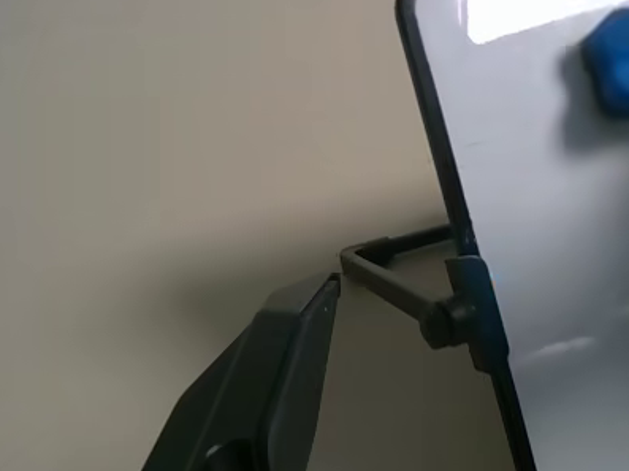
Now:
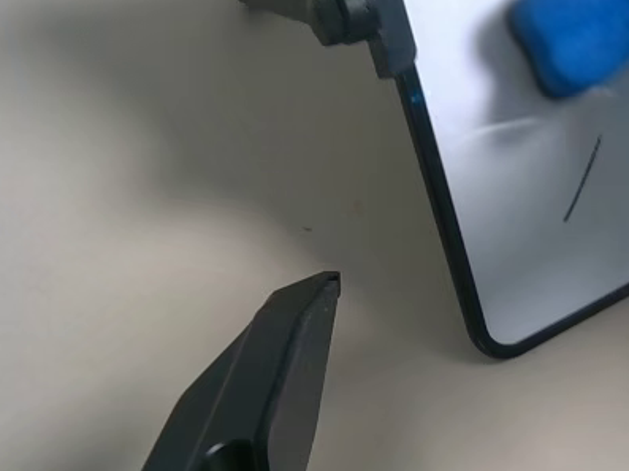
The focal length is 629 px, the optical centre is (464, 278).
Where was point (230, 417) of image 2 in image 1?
on the gripper
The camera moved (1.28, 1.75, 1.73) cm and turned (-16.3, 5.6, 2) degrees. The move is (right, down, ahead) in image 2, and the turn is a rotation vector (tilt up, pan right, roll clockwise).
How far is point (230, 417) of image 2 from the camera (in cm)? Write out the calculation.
Same point in image 1: it moves with the camera, so can't triangulate
Depth by eye ≈ 8.0 cm
